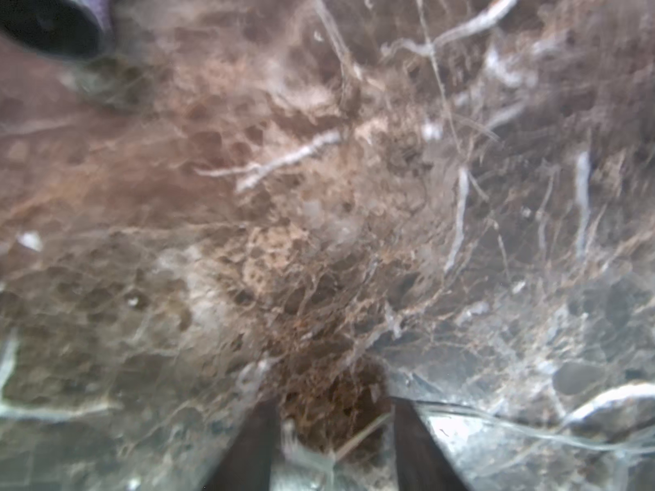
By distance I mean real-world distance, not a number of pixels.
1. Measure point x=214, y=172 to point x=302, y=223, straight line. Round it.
4 centimeters.
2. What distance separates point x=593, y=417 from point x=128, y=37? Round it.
24 centimeters.
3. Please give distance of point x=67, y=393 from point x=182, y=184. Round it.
9 centimeters.
